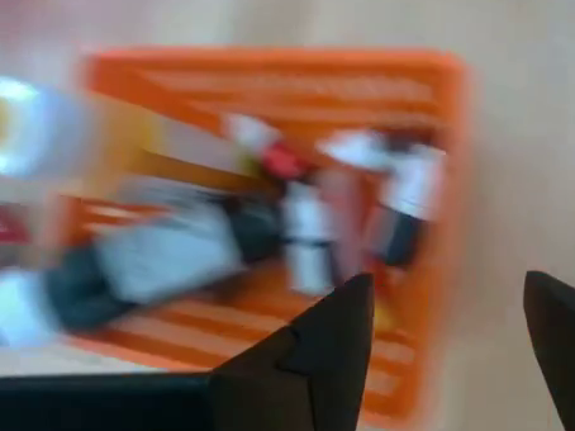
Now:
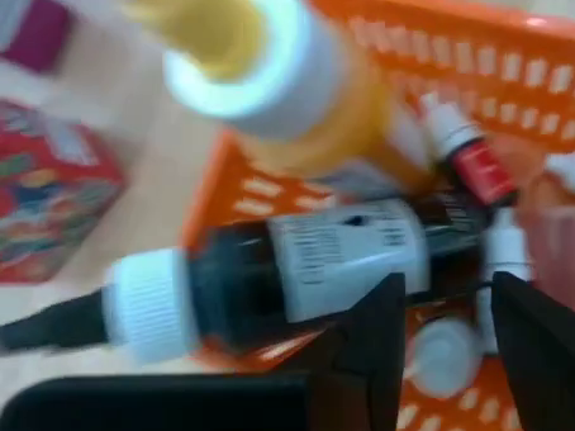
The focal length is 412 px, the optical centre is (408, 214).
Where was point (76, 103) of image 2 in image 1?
out of view
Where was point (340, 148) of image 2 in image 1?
[112, 175]
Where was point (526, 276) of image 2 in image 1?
[318, 231]
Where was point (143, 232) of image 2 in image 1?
hidden
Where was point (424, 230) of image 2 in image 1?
[231, 221]
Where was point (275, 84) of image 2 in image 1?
[34, 147]
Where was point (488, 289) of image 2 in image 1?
[296, 250]
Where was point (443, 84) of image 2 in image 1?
[237, 108]
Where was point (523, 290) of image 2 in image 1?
on the gripper
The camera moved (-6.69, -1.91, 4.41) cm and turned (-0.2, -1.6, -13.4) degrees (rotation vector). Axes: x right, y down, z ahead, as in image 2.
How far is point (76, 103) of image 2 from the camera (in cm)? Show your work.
Match in image 1: out of view, so can't triangulate
Depth ≈ 21.2 cm
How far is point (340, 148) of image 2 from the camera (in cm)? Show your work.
Match in image 1: (112, 175)
Lens distortion: small
With the camera's turn undone = (112, 175) rotated by (0.2, 1.6, 13.4) degrees = (146, 109)
Parallax in x = 146 − 340 = -194 px
Pixels from centre = 146 − 408 = -262 px
Depth = (focal length × move right − pixels from centre × move ahead) / parallax = (412 × (-6.69) − (-262) × 4.41) / (-194) = (-2756.28 − (-1155.42)) / (-194) = -1600.86 / (-194) = 8.3 cm
